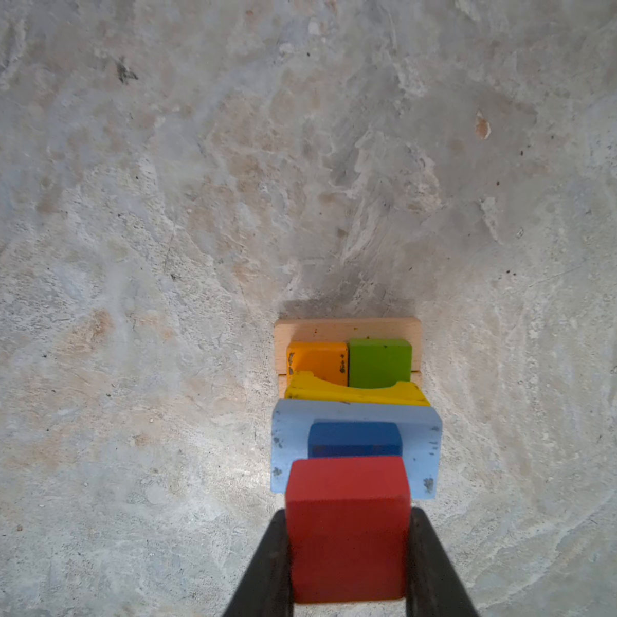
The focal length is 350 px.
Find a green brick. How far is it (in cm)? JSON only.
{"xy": [377, 356], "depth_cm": 16.3}
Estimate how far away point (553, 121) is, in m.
0.178
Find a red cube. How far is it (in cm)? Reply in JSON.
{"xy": [346, 495], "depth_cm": 8.1}
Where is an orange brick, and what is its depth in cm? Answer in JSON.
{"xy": [323, 358], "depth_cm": 16.3}
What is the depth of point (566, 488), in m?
0.213
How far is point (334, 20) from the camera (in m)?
0.165
